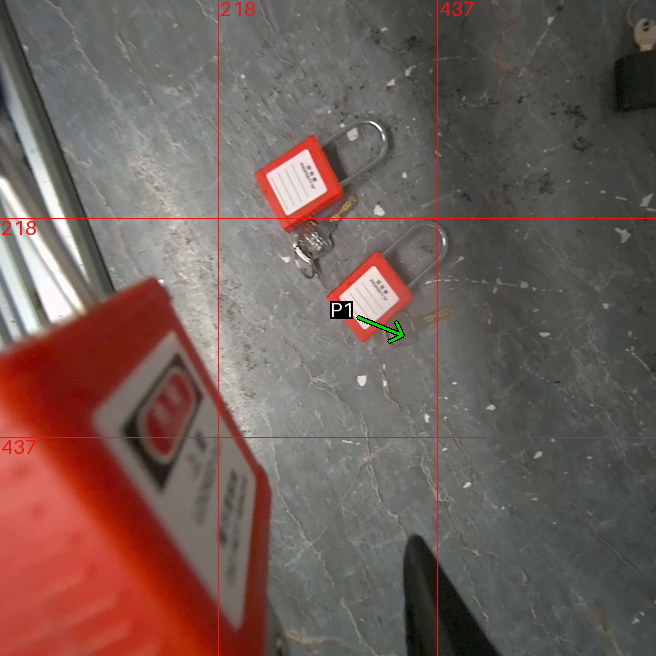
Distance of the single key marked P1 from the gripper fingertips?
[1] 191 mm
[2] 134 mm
1
